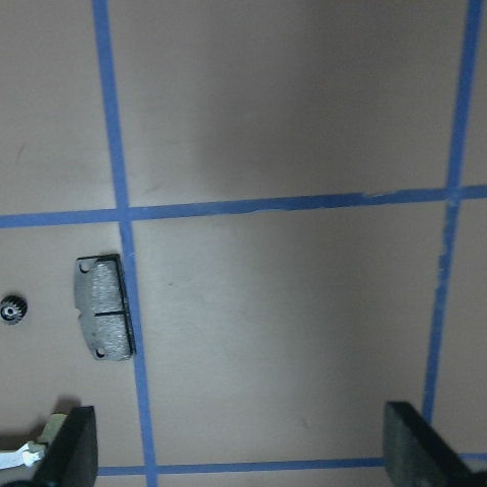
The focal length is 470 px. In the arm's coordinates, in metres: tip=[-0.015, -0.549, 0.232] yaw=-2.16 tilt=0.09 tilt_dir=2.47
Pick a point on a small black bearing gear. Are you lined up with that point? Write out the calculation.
Small black bearing gear: at (11, 308)
Where the gripper would land: (219, 254)
Offset right in the picture ≈ -0.181 m
Offset up in the picture ≈ -0.044 m
Picture right, in the arm's axes = (cos(yaw), sin(yaw)) = (cos(-2.16), sin(-2.16)) = (-0.556, -0.831)
Picture up, in the arm's axes = (-sin(yaw), cos(yaw)) = (0.831, -0.556)
Move = offset right * picture right + offset up * picture up = -0.181 * (-0.556, -0.831) + (-0.044) * (0.831, -0.556) = (0.064, 0.175) m
Goal = tip + move = (-0.015, -0.549) + (0.064, 0.175) = (0.049, -0.374) m
Distance to move = sqrt(0.064^2 + 0.175^2) = 0.186 m
Lined up (within 0.02 m)? 0.186 >= 0.02, so no
